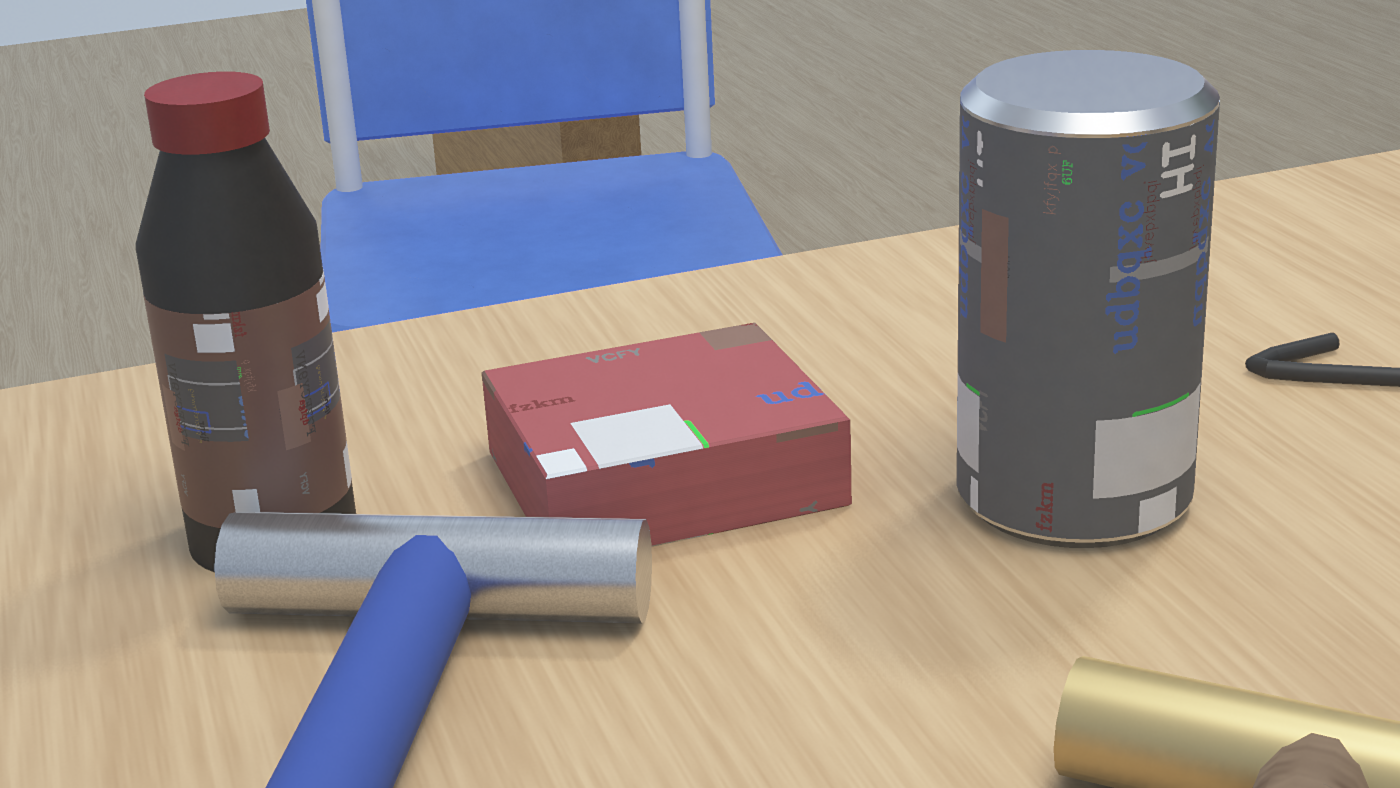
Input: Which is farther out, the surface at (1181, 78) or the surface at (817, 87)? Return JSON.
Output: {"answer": "surface at (817, 87)"}
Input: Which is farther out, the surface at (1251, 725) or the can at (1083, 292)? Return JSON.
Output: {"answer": "can at (1083, 292)"}
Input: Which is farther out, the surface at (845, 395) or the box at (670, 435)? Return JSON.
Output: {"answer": "surface at (845, 395)"}
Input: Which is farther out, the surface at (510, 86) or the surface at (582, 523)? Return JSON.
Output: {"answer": "surface at (510, 86)"}
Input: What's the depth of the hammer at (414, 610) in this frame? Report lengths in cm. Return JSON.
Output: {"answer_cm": 47.7}
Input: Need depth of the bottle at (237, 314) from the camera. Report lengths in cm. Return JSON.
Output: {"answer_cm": 51.2}
